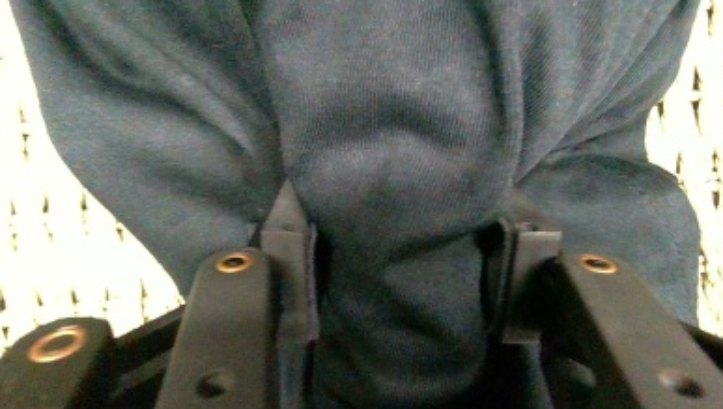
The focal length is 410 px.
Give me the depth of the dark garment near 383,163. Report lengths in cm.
8.0 cm
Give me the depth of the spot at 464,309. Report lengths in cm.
8.6 cm
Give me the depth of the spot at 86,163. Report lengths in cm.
8.9 cm
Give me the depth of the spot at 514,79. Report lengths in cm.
7.9 cm
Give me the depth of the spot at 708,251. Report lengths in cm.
11.4 cm
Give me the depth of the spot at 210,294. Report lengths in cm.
6.5 cm
